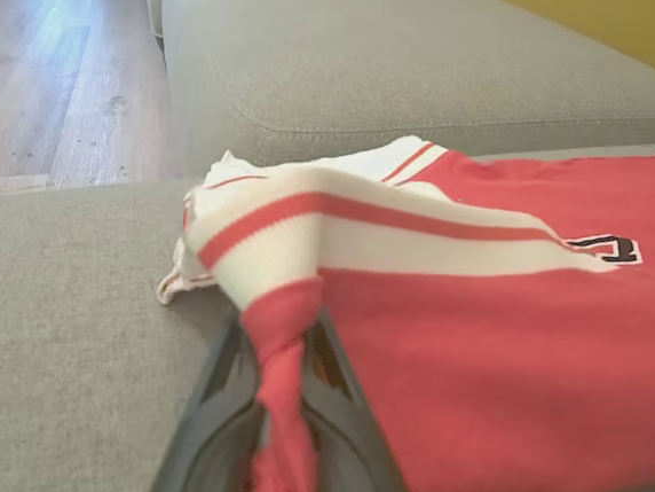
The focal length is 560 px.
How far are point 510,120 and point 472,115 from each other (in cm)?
3.8

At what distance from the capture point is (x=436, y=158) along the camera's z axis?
33.5cm

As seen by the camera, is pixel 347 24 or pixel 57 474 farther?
pixel 347 24

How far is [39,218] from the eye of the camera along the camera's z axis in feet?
0.871

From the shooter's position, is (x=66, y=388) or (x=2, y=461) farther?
(x=66, y=388)

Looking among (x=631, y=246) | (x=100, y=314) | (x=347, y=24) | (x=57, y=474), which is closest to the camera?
(x=57, y=474)

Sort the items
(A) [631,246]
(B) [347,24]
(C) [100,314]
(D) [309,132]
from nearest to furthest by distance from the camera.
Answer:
(C) [100,314]
(A) [631,246]
(D) [309,132]
(B) [347,24]

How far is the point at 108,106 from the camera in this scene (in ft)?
4.497

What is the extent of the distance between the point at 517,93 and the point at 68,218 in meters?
0.461

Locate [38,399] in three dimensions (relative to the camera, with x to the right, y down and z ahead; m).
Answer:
(-0.092, 0.049, 0.169)

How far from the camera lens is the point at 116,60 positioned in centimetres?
168.9

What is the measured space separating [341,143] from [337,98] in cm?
5.3

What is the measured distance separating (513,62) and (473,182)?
36.3 centimetres

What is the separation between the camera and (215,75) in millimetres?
606

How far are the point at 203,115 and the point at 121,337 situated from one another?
1.425 ft

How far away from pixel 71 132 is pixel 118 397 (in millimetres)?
1211

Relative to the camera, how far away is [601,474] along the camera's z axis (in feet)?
0.485

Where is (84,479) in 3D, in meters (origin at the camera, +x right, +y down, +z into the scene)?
(-0.068, 0.065, 0.148)

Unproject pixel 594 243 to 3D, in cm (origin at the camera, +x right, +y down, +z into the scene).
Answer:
(11.9, -0.1, 26.1)

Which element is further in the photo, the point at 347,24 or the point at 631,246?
the point at 347,24

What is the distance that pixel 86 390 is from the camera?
17.4cm

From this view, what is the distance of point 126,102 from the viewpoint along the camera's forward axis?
1407 mm

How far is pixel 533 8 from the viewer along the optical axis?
999 millimetres
